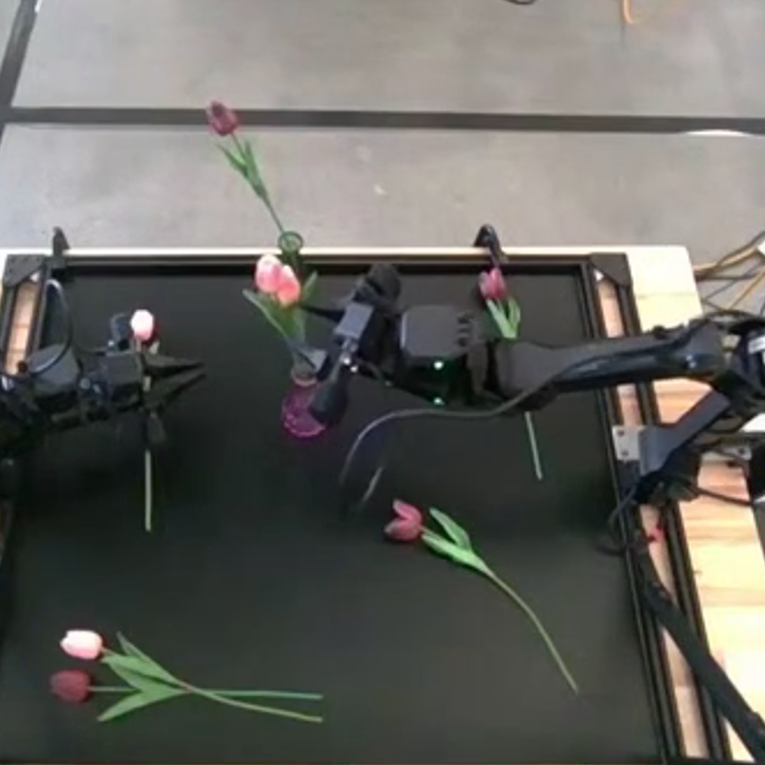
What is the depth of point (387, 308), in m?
0.832
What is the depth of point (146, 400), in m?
0.946
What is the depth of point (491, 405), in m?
0.735
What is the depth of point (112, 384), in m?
0.903
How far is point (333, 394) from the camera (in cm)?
77.7
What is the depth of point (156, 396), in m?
0.949
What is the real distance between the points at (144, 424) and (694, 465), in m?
0.669
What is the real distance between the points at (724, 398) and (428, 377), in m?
0.315
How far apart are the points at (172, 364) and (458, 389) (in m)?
0.393
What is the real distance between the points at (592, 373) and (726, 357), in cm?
11.3
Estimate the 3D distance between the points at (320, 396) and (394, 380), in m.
0.081
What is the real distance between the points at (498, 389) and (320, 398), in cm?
18.2
